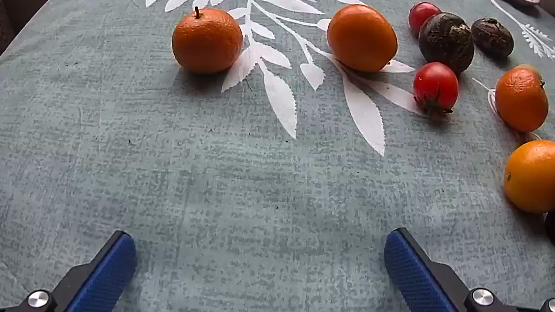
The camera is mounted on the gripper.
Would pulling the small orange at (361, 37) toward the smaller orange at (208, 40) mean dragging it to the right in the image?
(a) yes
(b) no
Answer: b
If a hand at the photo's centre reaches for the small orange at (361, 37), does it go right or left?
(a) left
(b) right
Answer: b
